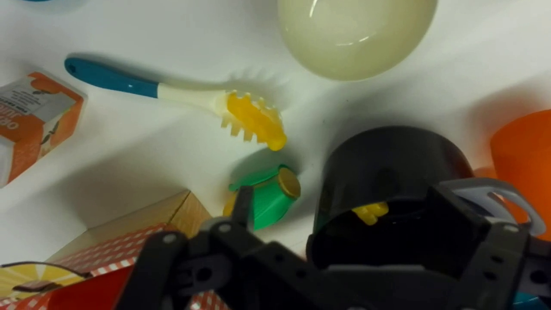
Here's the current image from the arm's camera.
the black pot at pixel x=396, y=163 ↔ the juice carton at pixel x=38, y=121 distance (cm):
23.3
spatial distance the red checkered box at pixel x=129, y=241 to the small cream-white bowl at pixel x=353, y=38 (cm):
21.3
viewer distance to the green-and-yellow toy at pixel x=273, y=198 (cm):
24.4
